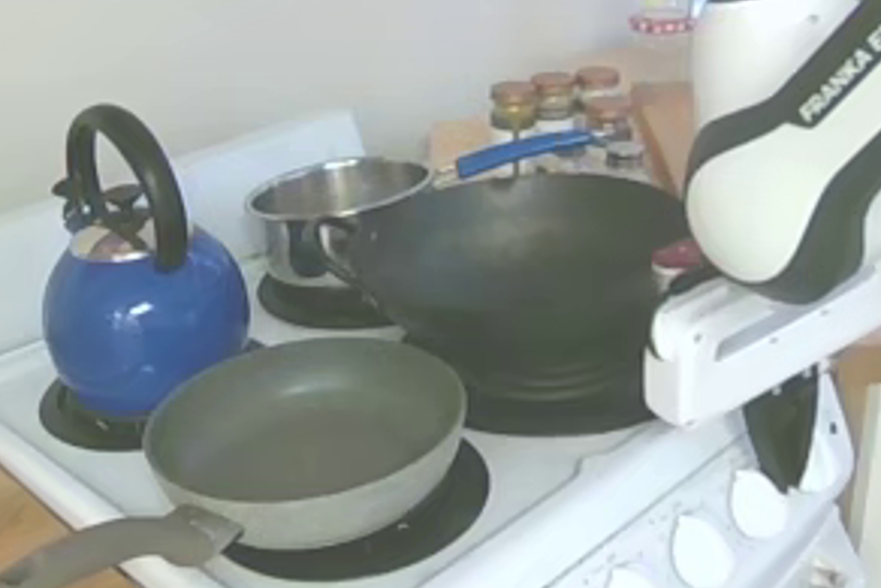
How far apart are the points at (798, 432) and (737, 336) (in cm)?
11.0
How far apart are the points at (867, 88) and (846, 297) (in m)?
0.287
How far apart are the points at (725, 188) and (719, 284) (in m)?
0.161
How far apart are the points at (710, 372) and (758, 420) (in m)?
0.094
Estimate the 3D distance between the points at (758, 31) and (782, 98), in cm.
11.5
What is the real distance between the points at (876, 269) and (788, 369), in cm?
8.9
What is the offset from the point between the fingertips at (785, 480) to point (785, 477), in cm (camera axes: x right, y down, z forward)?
-0.7, -0.6, -1.8
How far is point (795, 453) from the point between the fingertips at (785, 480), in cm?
3.1
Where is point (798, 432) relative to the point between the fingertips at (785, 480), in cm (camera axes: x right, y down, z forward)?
-0.1, -3.7, -2.6
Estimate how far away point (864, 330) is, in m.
0.764
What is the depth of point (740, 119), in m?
0.558
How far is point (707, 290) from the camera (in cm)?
70.4
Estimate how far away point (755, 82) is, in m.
0.646
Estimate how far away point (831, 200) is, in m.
0.525
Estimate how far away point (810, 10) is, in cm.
62.5
